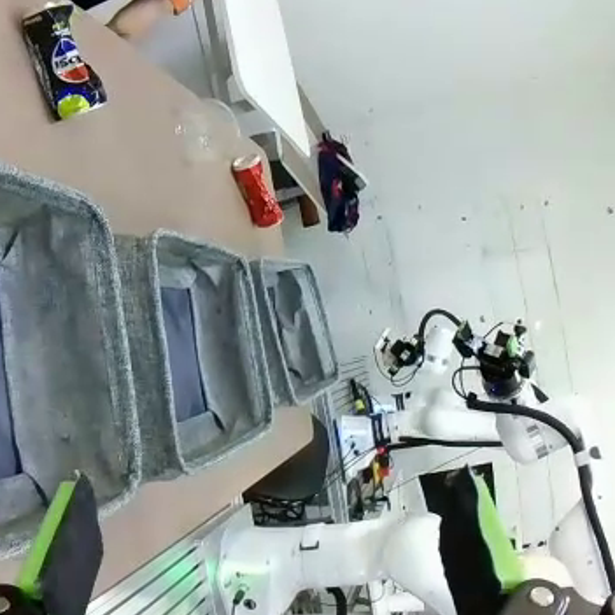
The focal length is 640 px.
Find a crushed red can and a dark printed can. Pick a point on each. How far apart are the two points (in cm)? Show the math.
Crushed red can: at (267, 214), depth: about 110.0 cm
Dark printed can: at (72, 86), depth: about 54.3 cm
Offset in the image plane: about 20.6 cm
Depth offset = 110.0 - 54.3 = 55.7 cm
Distance = sqrt(offset in the image plane^2 + depth offset^2) = sqrt(20.6^2 + 55.7^2) = 59.4 cm
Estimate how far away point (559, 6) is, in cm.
246.2
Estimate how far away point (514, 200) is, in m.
3.519
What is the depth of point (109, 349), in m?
0.457
